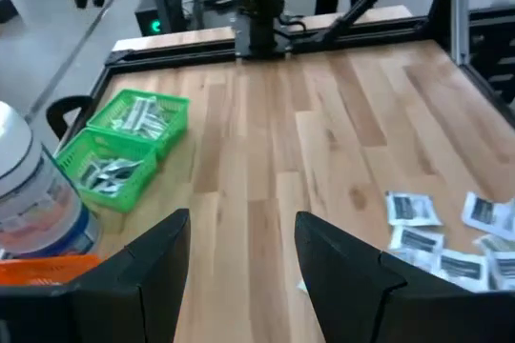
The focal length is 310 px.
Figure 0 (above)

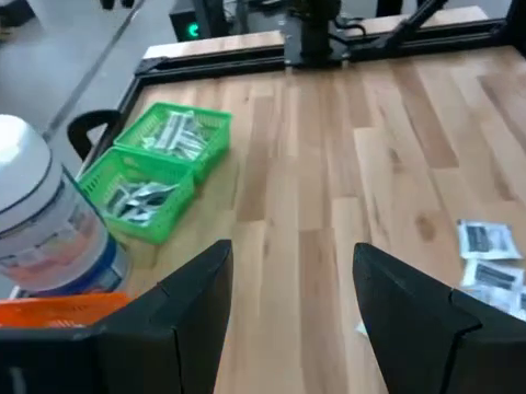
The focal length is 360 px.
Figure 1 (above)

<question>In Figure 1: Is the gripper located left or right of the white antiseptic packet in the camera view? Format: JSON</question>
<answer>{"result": "left"}</answer>
